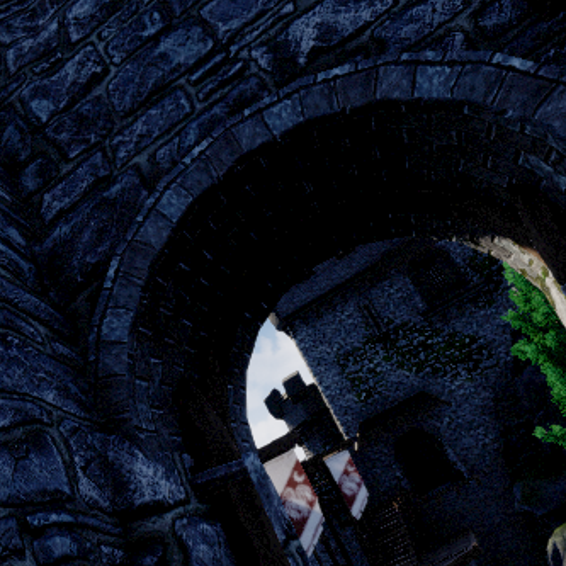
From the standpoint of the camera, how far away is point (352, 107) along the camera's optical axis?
10.8 feet

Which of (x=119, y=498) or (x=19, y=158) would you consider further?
(x=19, y=158)

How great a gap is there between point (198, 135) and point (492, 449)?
107 ft

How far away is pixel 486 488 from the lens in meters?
31.2

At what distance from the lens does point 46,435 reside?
2.66m

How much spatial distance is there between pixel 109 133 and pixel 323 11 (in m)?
1.64

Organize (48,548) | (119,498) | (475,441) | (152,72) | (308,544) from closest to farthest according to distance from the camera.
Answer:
(48,548), (119,498), (152,72), (308,544), (475,441)

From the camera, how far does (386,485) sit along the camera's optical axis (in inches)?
1289

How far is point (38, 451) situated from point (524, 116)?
2987 mm

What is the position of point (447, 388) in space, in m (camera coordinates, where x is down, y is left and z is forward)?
(6.52, -9.75, 33.47)

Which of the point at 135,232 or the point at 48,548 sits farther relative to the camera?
the point at 135,232

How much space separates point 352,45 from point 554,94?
3.83ft

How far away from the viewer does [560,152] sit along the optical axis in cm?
302

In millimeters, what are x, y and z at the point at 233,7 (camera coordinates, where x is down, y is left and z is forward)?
(-1824, 356, 3809)

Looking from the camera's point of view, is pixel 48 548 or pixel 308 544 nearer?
pixel 48 548

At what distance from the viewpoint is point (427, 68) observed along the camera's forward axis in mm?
3220

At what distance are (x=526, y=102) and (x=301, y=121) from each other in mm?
1182

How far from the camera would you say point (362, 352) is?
3546 cm

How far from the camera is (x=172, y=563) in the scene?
8.88 ft

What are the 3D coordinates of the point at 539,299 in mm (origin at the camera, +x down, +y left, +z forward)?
(406, -5002, 11329)

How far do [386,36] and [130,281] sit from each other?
212 centimetres

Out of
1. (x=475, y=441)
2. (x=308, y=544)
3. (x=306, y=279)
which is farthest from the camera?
(x=306, y=279)

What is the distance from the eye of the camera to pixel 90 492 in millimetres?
2709
